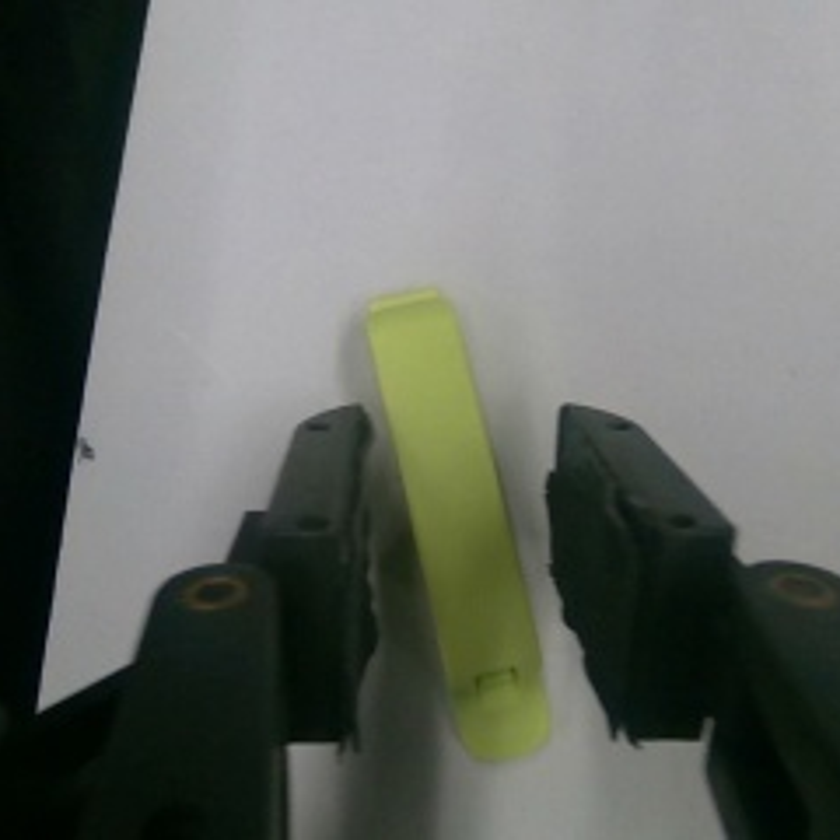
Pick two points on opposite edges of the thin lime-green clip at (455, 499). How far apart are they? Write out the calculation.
Actual size ≈ 6.9 cm
Edges: (409, 295), (513, 756)
Size in pixels = √((513 − 409)² + (756 − 295)²) = 473 px
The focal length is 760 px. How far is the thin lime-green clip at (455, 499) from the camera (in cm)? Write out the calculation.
Distance = focal length × actual size ÷ size in pixels = 760 × 6.9 ÷ 473 = 11.1 cm
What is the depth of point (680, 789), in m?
0.106
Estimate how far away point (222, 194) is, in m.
0.121
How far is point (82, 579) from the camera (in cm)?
11.4
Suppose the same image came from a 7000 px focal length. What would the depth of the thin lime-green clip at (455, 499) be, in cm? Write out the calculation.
Distance = focal length × actual size ÷ size in pixels = 7000 × 6.9 ÷ 473 = 102.1 cm
